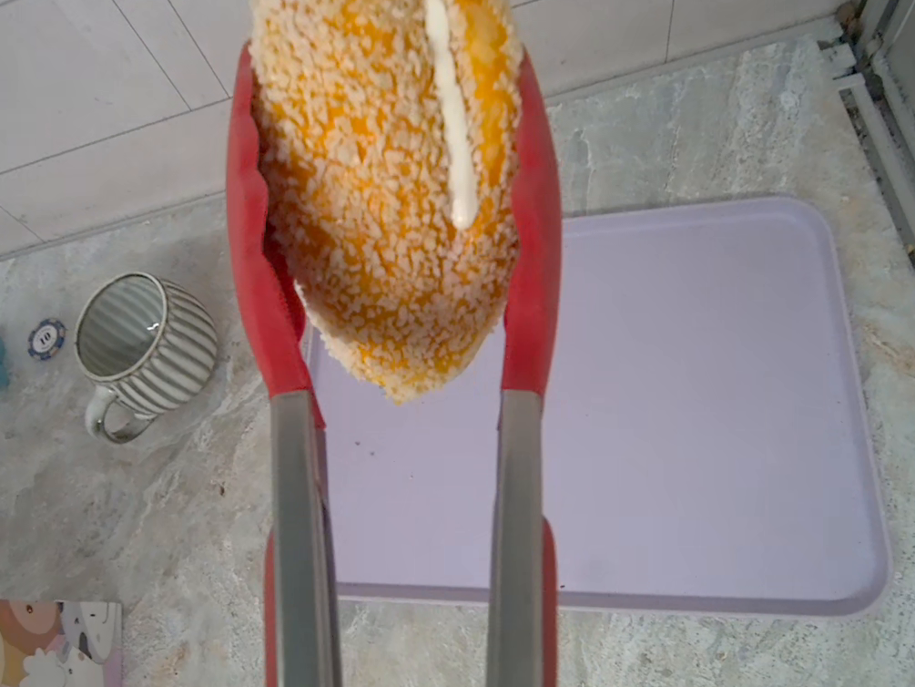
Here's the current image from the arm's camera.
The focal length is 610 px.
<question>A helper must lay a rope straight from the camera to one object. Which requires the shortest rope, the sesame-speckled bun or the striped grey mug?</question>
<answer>the sesame-speckled bun</answer>
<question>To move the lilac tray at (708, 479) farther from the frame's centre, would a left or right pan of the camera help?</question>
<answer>left</answer>
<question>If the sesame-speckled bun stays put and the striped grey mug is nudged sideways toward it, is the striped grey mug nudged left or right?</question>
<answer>right</answer>
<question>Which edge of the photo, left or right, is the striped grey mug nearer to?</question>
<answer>left</answer>
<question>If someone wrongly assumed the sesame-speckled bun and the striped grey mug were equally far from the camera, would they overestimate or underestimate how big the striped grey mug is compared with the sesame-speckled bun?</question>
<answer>underestimate</answer>
